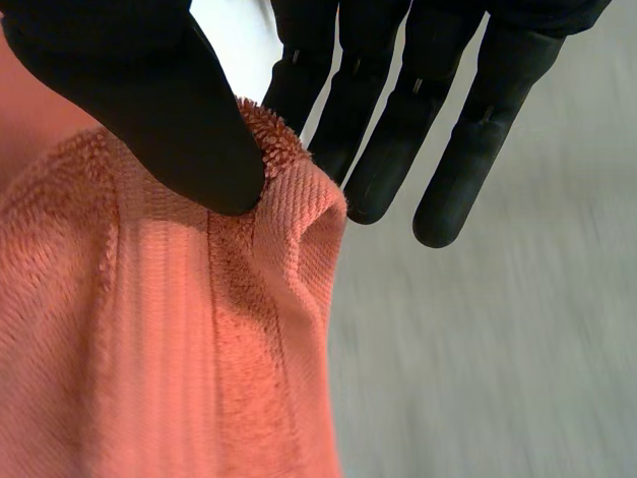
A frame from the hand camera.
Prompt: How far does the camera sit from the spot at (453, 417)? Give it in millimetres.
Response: 552 mm

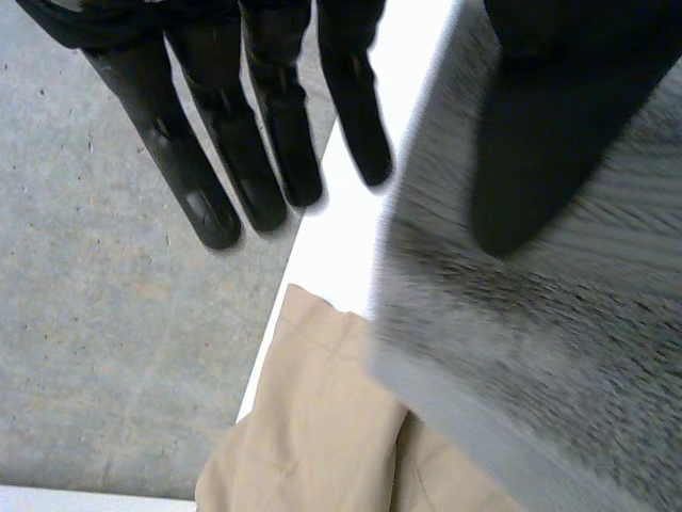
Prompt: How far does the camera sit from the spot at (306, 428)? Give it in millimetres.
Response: 258 mm

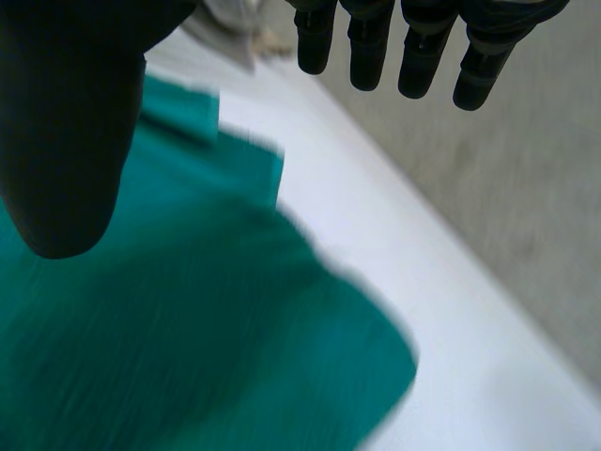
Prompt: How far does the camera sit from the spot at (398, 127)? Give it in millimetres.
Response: 692 mm

